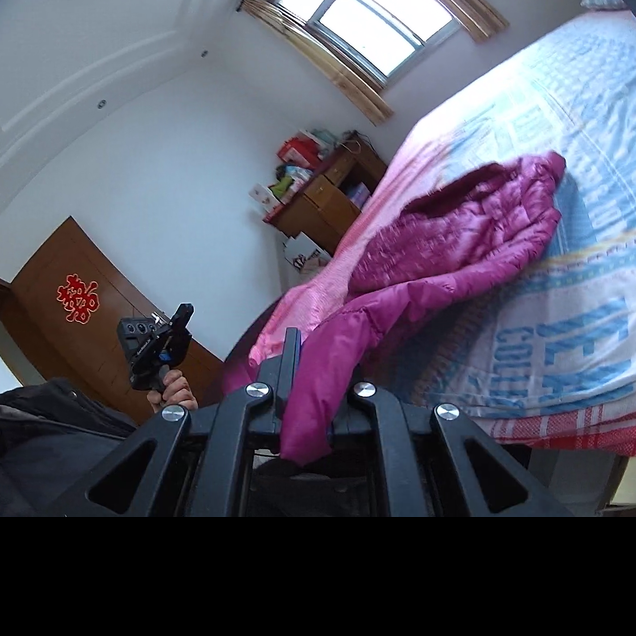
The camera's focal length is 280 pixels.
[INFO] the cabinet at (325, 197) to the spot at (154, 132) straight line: 168 cm.
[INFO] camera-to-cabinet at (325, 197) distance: 204 cm.
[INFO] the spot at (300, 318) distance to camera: 68 cm.
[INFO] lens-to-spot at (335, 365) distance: 9 cm.
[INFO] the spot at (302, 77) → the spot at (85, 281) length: 259 cm.
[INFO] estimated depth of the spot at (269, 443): 7 cm.
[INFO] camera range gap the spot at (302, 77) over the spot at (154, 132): 30 cm.
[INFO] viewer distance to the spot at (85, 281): 136 cm.
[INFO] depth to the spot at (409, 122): 215 cm.
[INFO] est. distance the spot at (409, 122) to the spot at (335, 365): 254 cm.
